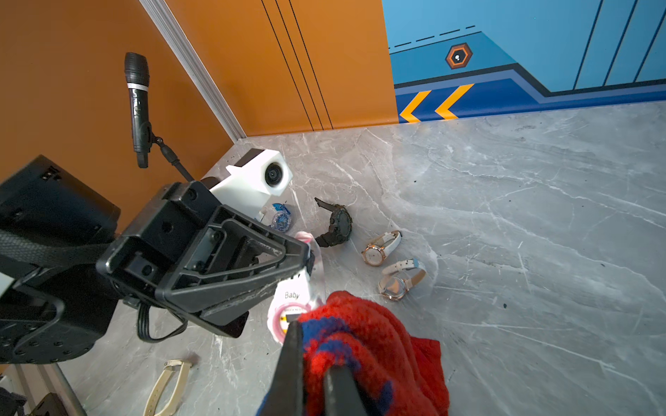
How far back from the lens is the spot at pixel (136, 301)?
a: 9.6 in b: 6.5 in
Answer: b
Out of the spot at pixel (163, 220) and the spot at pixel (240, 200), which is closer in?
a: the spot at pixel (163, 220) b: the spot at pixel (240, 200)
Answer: a
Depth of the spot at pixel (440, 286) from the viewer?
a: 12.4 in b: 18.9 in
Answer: a
